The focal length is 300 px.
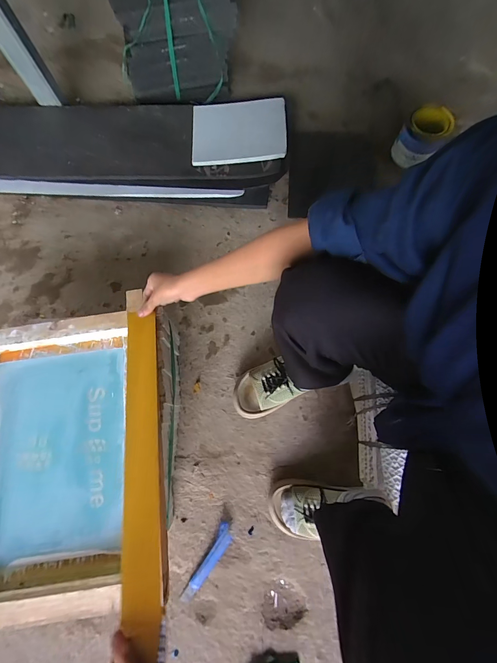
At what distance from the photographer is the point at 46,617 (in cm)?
44.3

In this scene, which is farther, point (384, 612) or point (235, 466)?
point (235, 466)

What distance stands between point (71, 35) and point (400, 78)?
3.714 feet

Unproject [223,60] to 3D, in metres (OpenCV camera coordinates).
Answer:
(-0.076, -0.815, 0.909)

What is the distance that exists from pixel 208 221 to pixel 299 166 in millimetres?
303

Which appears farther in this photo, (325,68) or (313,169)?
(325,68)

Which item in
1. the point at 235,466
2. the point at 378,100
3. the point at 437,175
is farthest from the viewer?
the point at 378,100

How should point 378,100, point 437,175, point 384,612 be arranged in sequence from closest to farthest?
point 437,175, point 384,612, point 378,100

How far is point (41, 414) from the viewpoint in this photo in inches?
21.99

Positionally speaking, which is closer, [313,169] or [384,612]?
[384,612]

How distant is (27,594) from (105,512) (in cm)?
14.7

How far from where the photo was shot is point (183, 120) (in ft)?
2.772

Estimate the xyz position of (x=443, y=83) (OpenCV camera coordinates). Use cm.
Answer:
(63.9, -81.0, 99.0)

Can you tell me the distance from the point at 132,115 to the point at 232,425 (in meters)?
0.872

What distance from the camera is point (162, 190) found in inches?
31.56

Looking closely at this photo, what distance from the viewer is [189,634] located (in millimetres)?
579

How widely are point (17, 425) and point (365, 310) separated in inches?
24.50

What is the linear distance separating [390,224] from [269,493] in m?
0.576

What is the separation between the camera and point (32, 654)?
572 millimetres

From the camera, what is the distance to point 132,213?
84.0 cm

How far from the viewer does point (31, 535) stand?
503 millimetres

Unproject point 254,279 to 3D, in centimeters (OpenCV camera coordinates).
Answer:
(0.8, -7.4, 42.5)

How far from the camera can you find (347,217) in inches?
11.98
